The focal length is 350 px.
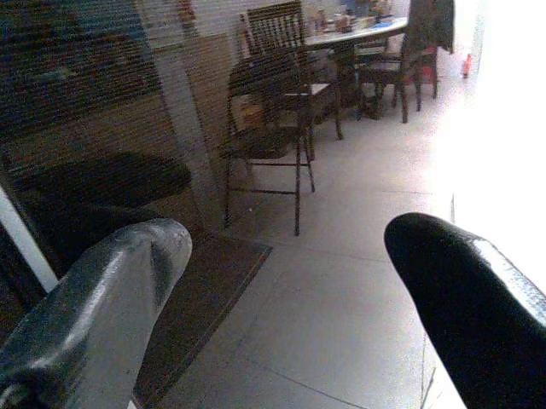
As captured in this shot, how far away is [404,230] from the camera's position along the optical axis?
96 millimetres

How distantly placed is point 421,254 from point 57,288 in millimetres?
80

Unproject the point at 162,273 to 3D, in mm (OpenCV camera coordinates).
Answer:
(-28, 18, 86)

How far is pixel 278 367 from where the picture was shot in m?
1.00

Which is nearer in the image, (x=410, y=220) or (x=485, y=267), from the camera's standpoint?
(x=485, y=267)

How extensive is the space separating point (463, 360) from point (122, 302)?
7.0 cm

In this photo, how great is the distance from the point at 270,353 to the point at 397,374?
350mm

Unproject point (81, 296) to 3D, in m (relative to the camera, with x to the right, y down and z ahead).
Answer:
(-0.034, 0.017, 0.061)

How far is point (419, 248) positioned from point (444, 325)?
19 mm

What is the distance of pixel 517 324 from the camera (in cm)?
5.9

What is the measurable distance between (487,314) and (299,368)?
1.02 m

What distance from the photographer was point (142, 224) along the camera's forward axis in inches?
3.55

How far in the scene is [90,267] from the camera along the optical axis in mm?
67

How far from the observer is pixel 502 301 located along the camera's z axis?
2.44 inches

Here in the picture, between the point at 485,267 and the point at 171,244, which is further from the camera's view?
the point at 171,244

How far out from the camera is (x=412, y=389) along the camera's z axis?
2.920ft

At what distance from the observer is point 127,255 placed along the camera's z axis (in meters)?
0.07

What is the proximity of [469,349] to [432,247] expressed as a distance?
23 mm

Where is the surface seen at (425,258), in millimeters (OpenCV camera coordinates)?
(37, 14, 84)

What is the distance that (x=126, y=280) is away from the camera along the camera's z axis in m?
0.07
